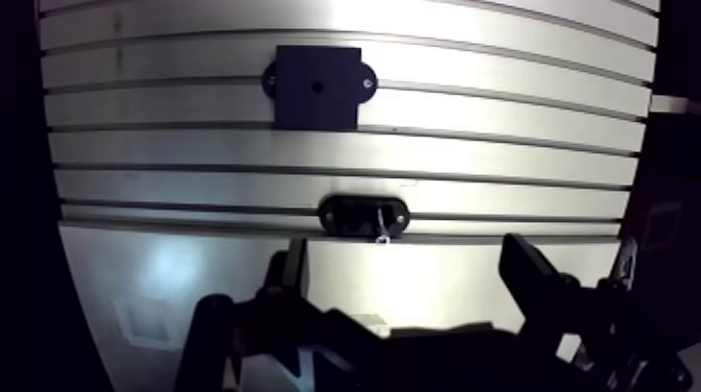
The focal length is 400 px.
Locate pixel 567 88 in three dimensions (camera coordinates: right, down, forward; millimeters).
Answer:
(277, -134, 406)

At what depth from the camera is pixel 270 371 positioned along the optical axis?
555mm

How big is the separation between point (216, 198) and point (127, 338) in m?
0.28

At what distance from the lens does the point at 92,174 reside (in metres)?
0.44

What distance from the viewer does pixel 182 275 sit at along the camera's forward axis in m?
0.48

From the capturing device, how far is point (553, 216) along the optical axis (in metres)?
0.47

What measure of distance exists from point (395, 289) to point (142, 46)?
42.0 centimetres

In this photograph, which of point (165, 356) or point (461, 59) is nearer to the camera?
point (461, 59)

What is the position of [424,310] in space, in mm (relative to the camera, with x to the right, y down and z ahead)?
(117, 145, 505)

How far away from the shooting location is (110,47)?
1.256ft

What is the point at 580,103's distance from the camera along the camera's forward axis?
412mm

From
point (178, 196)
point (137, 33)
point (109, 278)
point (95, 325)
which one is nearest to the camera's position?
point (137, 33)

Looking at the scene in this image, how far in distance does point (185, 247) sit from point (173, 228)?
0.03 m

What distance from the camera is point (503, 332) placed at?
0.335ft

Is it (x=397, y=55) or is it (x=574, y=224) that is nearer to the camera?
(x=397, y=55)

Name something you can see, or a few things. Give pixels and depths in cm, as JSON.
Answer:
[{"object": "low black holder", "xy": [361, 216], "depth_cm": 45.0}, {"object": "dark blue block", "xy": [317, 87], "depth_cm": 34.4}]

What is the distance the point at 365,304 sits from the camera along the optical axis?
0.50 m

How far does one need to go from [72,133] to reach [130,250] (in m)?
0.17
